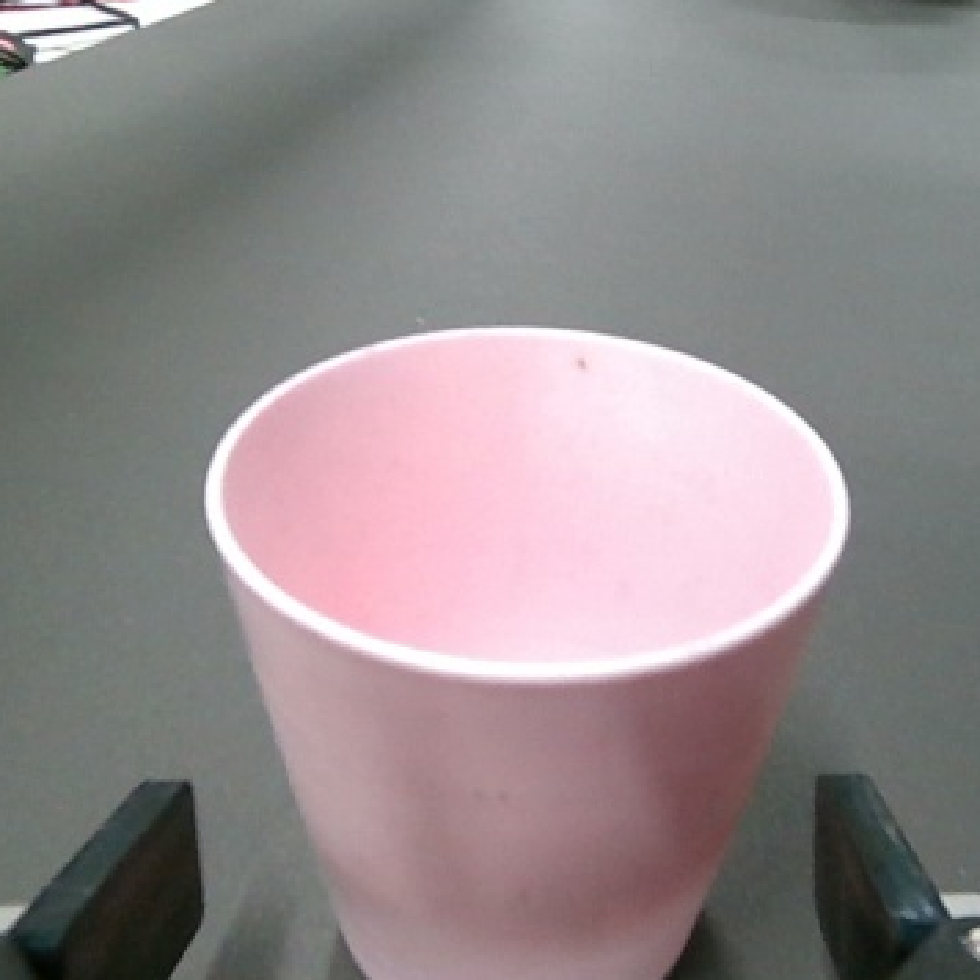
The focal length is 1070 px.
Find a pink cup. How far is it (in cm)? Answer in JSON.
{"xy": [529, 560], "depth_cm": 17.8}
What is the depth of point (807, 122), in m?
0.62
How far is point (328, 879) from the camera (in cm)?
14.7
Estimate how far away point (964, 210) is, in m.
0.49
